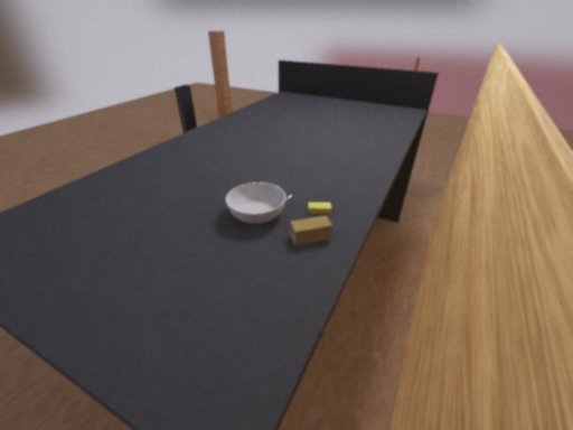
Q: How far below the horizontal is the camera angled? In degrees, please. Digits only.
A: 35
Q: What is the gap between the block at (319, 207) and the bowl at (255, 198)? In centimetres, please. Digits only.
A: 7
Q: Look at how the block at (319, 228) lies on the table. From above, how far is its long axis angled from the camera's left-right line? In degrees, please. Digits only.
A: 16
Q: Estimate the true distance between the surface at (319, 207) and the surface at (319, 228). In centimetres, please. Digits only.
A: 13
